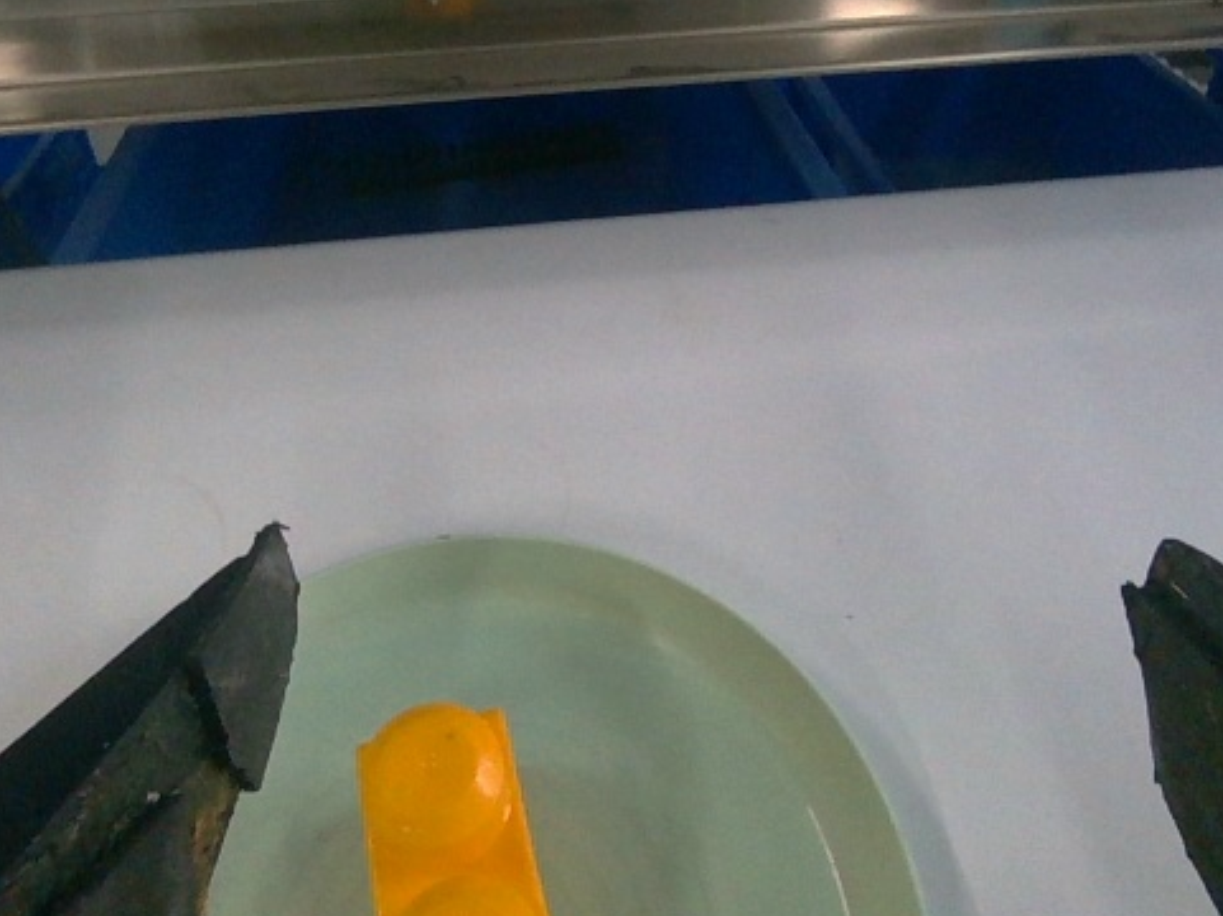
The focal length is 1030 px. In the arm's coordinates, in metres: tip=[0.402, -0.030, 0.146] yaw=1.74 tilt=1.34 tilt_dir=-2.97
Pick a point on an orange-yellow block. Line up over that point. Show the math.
Orange-yellow block: at (448, 833)
Spot straight below the gripper: below the image
Gap right in the image ≈ -0.038 m
Gap up in the image ≈ 0.014 m
Image right, in the arm's axes = (cos(yaw), sin(yaw)) = (cos(1.74), sin(1.74)) = (-0.168, 0.986)
Image up, in the arm's axes = (-sin(yaw), cos(yaw)) = (-0.986, -0.168)
Move = gap right × image right + gap up × image up = -0.038 × (-0.168, 0.986) + 0.014 × (-0.986, -0.168) = (-0.007, -0.040) m
Target = tip + move = (0.402, -0.030) + (-0.007, -0.040) = (0.395, -0.070) m
Distance to move = √((-0.007)² + (-0.040)²) = 0.041 m
Already lined up (within 0.02 m)? 0.041 ≥ 0.02, so no
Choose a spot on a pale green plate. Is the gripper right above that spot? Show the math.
Pale green plate: at (748, 726)
Spot straight below the gripper: below the image
Gap right in the image ≈ 0.021 m
Gap up in the image ≈ 0.056 m
Image right, in the arm's axes = (cos(yaw), sin(yaw)) = (cos(1.74), sin(1.74)) = (-0.168, 0.986)
Image up, in the arm's axes = (-sin(yaw), cos(yaw)) = (-0.986, -0.168)
Move = gap right × image right + gap up × image up = 0.021 × (-0.168, 0.986) + 0.056 × (-0.986, -0.168) = (-0.059, 0.011) m
Target = tip + move = (0.402, -0.030) + (-0.059, 0.011) = (0.343, -0.019) m
Distance to move = √((-0.059)² + 0.011²) = 0.060 m
Lined up (within 0.02 m)? 0.060 ≥ 0.02, so no
